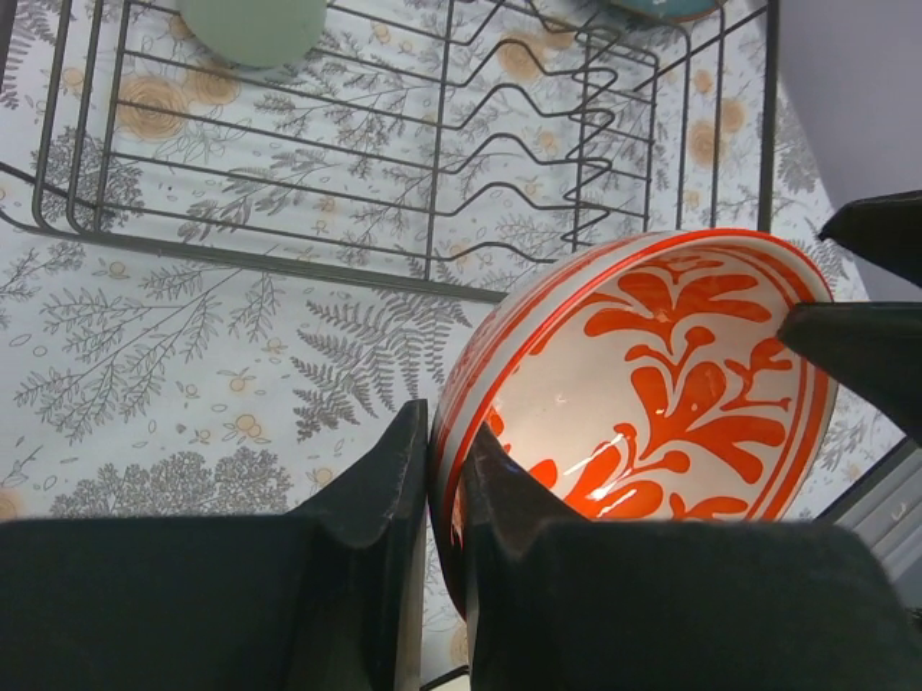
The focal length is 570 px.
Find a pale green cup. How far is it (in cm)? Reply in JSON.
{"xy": [251, 32], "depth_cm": 32.4}
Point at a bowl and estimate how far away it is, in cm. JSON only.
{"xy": [631, 377], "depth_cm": 17.5}
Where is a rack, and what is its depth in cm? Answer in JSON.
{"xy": [385, 137], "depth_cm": 38.8}
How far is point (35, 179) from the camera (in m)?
0.320
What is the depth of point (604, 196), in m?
0.444
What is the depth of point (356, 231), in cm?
37.9
